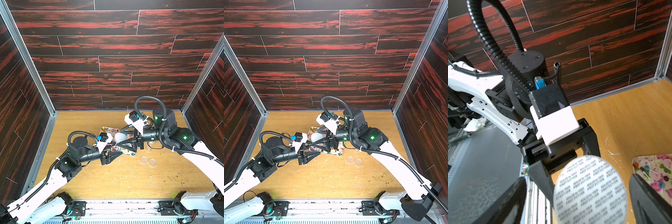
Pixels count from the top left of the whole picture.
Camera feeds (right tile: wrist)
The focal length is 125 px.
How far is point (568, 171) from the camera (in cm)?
9.6
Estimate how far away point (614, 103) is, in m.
0.686
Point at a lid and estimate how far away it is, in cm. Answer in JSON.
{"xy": [589, 190], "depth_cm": 9.0}
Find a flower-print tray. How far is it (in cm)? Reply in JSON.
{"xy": [646, 157], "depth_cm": 46.3}
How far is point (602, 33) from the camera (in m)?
0.587
